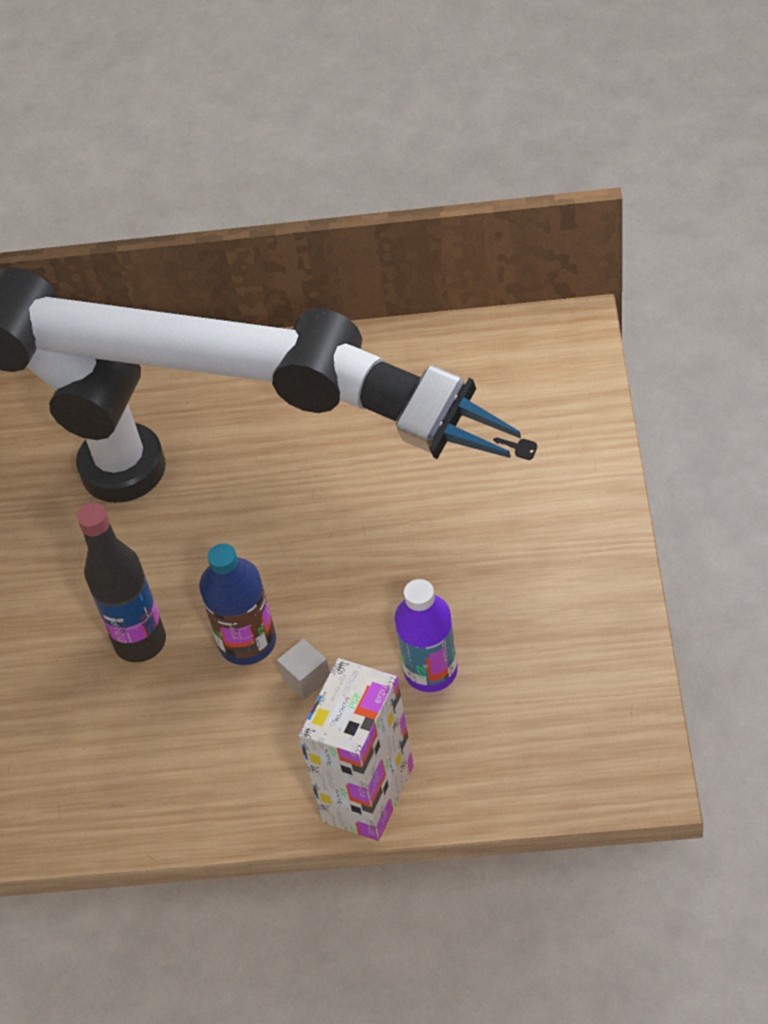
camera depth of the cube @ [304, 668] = 6.1 feet
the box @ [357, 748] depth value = 5.4 feet
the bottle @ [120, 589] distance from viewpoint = 6.0 feet
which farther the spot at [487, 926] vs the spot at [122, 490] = the spot at [487, 926]
